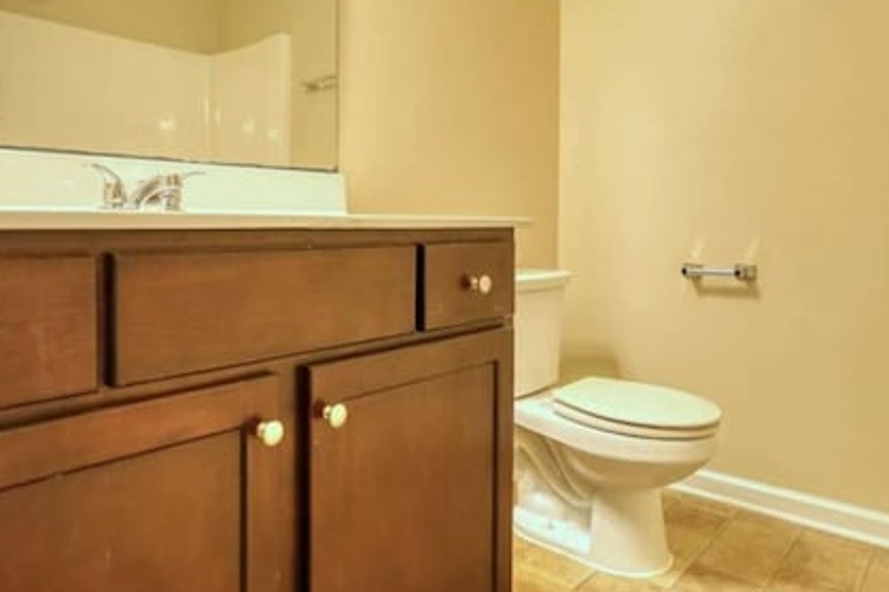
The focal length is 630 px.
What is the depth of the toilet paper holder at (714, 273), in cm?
192.8
